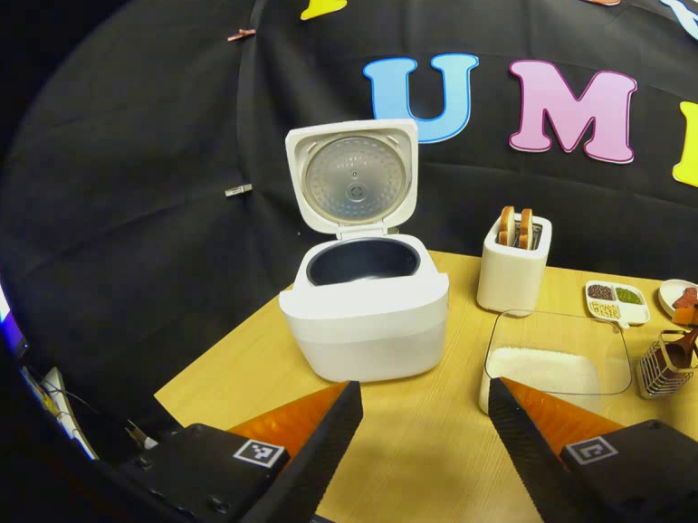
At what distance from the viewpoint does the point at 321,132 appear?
45.0cm

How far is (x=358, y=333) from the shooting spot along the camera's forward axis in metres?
0.348

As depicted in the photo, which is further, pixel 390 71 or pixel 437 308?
pixel 390 71

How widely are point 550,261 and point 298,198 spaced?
681mm

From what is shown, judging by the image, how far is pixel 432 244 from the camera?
2.723ft

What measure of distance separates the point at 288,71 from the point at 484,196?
77.5 cm

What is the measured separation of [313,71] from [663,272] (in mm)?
1299

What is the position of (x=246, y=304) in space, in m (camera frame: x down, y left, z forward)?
(0.194, 0.421, 1.113)

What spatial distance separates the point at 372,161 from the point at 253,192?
65.3 centimetres

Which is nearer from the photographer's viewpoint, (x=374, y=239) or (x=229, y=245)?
(x=374, y=239)

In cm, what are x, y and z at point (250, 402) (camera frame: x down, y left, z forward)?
(26.5, 18.3, 42.1)

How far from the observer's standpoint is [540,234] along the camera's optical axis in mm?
471

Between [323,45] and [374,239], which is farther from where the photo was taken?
[323,45]

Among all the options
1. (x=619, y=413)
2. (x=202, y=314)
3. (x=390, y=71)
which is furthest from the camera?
(x=202, y=314)

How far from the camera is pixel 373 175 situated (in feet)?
1.706

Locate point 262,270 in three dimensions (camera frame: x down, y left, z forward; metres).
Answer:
(0.041, 0.354, 1.147)

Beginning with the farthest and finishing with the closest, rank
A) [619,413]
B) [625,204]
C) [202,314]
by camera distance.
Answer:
[202,314], [625,204], [619,413]

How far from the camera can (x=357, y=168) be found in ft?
1.680

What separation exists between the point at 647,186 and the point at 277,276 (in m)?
1.311

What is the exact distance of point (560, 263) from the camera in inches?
25.48

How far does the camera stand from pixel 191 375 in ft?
1.577

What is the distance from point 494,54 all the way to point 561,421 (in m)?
0.820

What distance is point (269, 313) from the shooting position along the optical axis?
646mm
